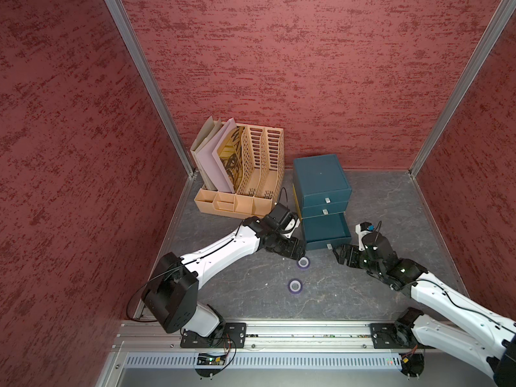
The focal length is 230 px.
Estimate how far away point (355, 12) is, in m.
0.734
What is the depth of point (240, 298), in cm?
82.9
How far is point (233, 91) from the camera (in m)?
0.935
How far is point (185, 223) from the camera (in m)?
1.036
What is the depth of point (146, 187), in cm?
90.1
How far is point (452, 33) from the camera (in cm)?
78.4
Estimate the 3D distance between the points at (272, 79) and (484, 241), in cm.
97.0
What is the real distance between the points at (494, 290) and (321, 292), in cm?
57.6
